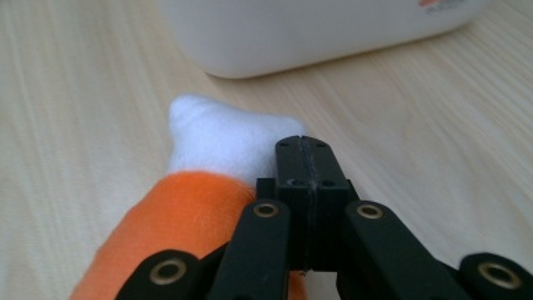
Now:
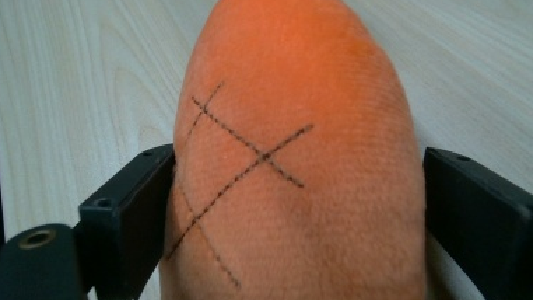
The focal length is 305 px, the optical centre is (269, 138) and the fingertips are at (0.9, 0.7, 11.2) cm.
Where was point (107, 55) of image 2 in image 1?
out of view
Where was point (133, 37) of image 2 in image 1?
[30, 140]
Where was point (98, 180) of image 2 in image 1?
out of view
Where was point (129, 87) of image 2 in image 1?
[11, 208]
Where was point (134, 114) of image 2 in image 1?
[10, 246]
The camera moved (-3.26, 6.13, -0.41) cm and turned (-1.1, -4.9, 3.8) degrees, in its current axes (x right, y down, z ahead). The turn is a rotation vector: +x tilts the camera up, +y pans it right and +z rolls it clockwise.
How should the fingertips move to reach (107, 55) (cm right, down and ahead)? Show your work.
Match in image 1: out of view, so can't triangulate
Depth ≈ 16.5 cm
Right of the camera = (x − centre x) × depth / focal length = (107 − 269) × 16.5 / 305 = -8.8 cm
Down from the camera = (y − centre y) × depth / focal length = (55 − 138) × 16.5 / 305 = -4.5 cm
From the fingertips = (right, down, depth) − fingertips = (-8.8, -4.5, 16.5) − (0.9, 0.7, 11.2) = (-9.7, -5.2, 5.3) cm
Between the fingers? no
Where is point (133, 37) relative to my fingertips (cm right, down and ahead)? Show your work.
Match in image 1: (30, 140)
Lens distortion: small
Corrected for the turn = (30, 140) rotated by (1.1, 4.9, -3.8) degrees = (70, 148)
Shift in y = 148 − 37 = 111 px
Pixels from centre = 148 − 138 = 10 px
Depth = (focal length × move down − pixels from centre × move ahead) / shift = (305 × 6.13 − 10 × (-0.41)) / 111 = (1869.65 − (-4.1)) / 111 = 1873.75 / 111 = 16.9 cm
Right of the camera = (x − centre x) × depth / focal length = (133 − 269) × 16.9 / 305 = -7.5 cm
Down from the camera = (y − centre y) × depth / focal length = (37 − 138) × 16.9 / 305 = -5.6 cm
From the fingertips = (right, down, depth) − fingertips = (-7.5, -5.6, 16.9) − (0.9, 0.7, 11.2) = (-8.4, -6.3, 5.7) cm
Between the fingers? no
